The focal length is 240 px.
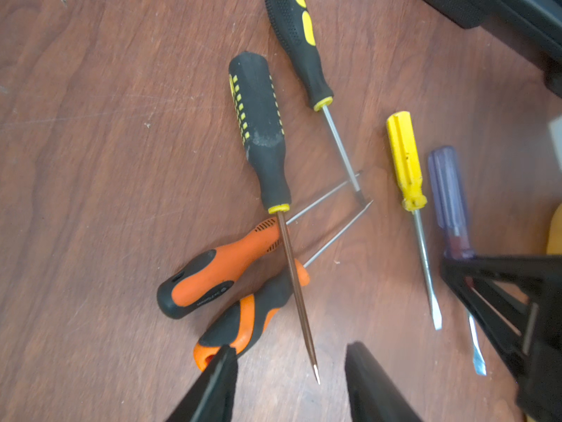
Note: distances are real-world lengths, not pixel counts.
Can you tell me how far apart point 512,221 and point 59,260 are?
33.8cm

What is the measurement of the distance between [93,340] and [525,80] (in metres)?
0.39

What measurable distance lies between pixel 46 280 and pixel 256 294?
0.12m

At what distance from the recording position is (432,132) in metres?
0.19

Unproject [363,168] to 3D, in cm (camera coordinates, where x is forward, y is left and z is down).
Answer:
(17.8, -6.4, -3.0)

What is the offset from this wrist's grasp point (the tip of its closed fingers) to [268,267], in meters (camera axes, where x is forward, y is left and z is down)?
(0.067, 0.014, -0.017)

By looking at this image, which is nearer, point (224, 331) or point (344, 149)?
point (224, 331)

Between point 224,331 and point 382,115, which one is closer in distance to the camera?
point 224,331

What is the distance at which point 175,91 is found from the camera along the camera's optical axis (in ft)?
0.52

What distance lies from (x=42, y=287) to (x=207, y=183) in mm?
105

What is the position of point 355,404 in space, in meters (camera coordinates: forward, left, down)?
(0.080, -0.027, 0.064)

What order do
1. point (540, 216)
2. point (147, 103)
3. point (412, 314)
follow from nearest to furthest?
point (147, 103), point (412, 314), point (540, 216)

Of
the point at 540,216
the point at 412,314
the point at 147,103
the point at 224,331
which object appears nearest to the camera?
the point at 224,331

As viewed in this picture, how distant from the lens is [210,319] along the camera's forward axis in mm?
153

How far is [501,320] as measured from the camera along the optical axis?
0.458 ft

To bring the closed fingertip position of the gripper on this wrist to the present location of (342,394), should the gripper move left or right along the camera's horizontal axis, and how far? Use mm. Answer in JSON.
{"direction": "right", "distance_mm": 39}

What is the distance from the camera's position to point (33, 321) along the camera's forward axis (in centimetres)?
13.8

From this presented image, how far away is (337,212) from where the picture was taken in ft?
0.56

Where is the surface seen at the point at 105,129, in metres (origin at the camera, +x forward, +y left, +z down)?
(0.151, 0.106, -0.046)

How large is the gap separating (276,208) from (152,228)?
78mm

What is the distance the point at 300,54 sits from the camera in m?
0.16

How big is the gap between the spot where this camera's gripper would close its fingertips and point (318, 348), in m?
0.08

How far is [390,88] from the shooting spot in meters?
0.19

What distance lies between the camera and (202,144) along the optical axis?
6.30 inches

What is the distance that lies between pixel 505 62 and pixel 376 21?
0.437ft

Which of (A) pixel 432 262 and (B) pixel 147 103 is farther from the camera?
(A) pixel 432 262

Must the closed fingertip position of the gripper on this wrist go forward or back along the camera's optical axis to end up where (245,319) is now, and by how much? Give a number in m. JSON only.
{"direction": "forward", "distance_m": 0.040}
